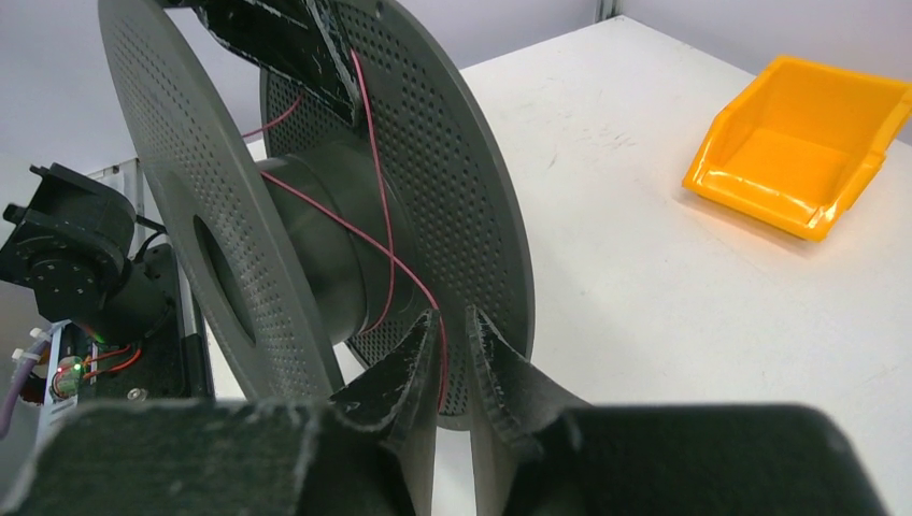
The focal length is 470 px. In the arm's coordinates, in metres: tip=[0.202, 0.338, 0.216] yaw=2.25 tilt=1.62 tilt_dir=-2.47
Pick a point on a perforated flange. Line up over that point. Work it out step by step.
Perforated flange: pixel (444, 169)
Spot straight below the gripper: (494, 500)
Error right in the image ≈ 0.001 m
Error up in the image ≈ 0.036 m
Image right, in the arm's axes = (cos(yaw), sin(yaw)) = (cos(2.25), sin(2.25)) = (-0.628, 0.778)
Image up, in the arm's axes = (-sin(yaw), cos(yaw)) = (-0.778, -0.628)
Move = error right * image right + error up * image up = 0.001 * (-0.628, 0.778) + 0.036 * (-0.778, -0.628) = (-0.029, -0.022) m
New position = tip + move = (0.202, 0.338) + (-0.029, -0.022) = (0.173, 0.316) m
Length of the move = sqrt((-0.029)^2 + (-0.022)^2) = 0.036 m
Lined up before moving (within 0.02 m)? 0.036 >= 0.02, so no
